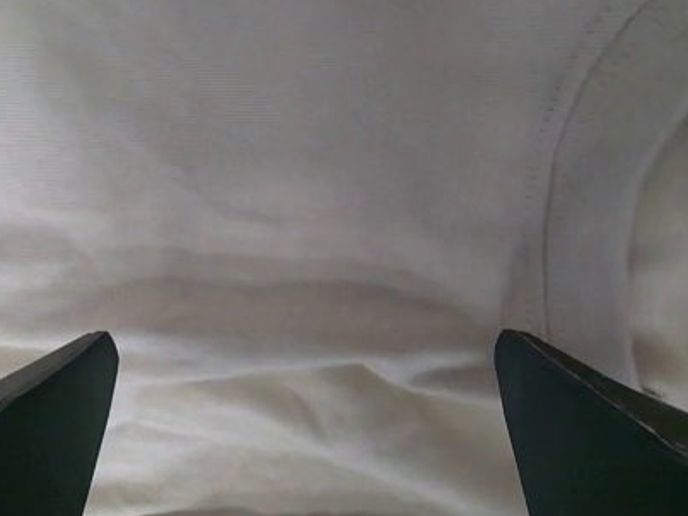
Q1. From where the camera is, is the point at (x=685, y=190) the more distant one compared to the point at (x=453, y=446)? True or false?
A1. False

Q2. Find a tan-beige t-shirt and give the pixel. Don't guess: give "NOT_FOUND" if it isn't shown.
A2. (x=274, y=106)

Q3. Checking: how far is the point at (x=173, y=118) from my camera right now? Measure in inches.
A3. 5.8 inches

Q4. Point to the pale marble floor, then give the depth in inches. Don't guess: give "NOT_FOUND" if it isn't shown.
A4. NOT_FOUND

